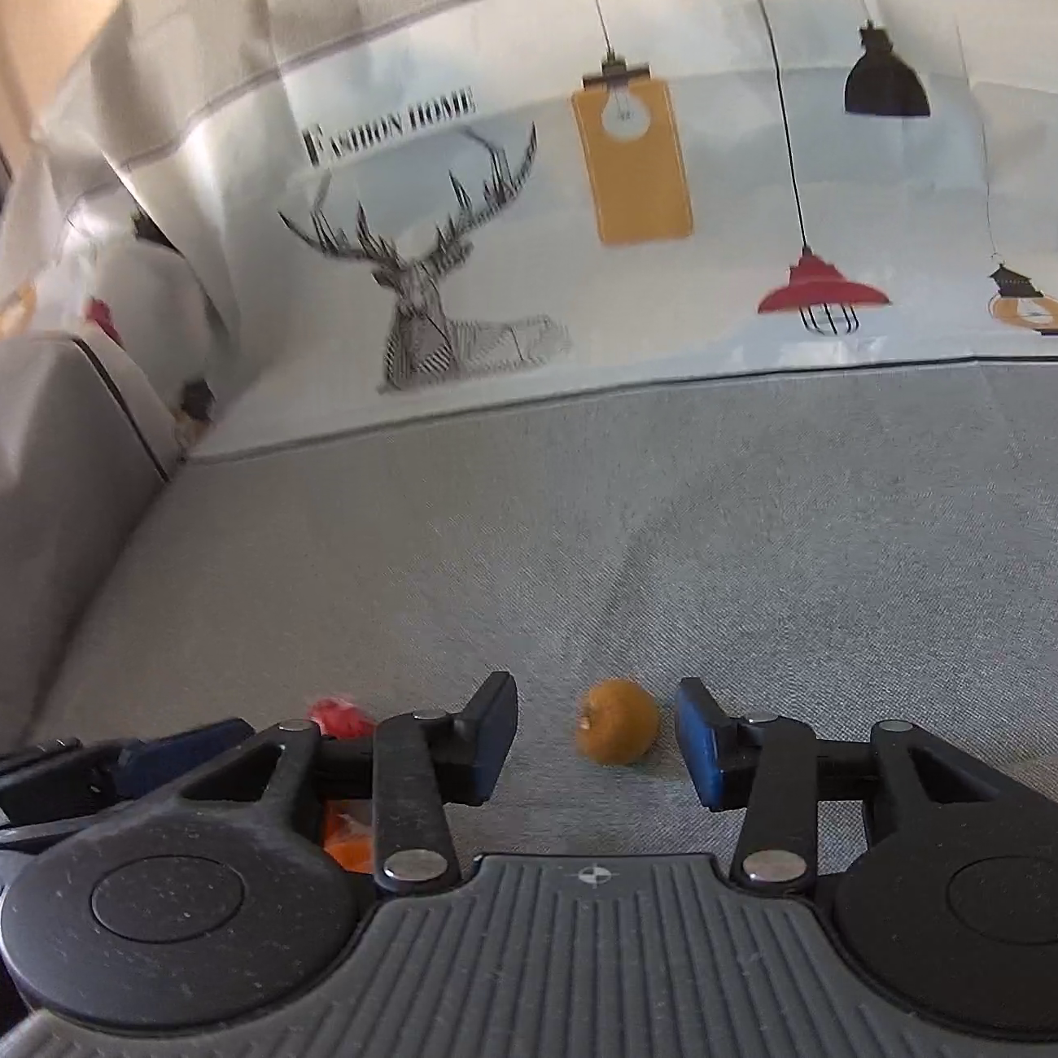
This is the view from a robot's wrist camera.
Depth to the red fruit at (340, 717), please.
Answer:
About 19.0 centimeters
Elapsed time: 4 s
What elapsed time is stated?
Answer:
The stated elapsed time is 4 seconds.
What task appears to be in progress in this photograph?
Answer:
Grasping a small round object
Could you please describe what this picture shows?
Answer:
The picture shows a two-fingered gripper above a grey fabric surface holding a few small colourful objects, with a pale printed cloth featuring a stag and hanging lamps behind it.
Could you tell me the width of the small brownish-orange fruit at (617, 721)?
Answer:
About 2.7 centimeters
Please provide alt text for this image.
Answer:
A black gripper with open jaws hovers over a grey fabric surface, with a small brownish-orange round object between its fingers.
